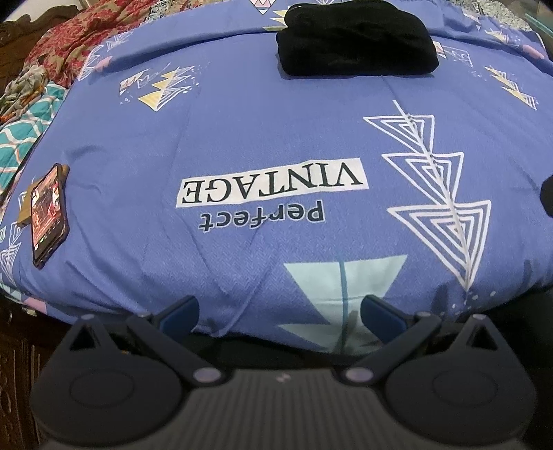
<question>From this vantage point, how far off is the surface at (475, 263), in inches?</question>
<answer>6.0 inches</answer>
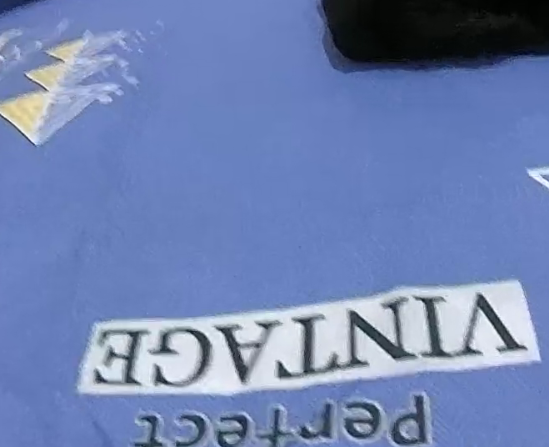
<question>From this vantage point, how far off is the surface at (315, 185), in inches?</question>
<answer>10.5 inches</answer>
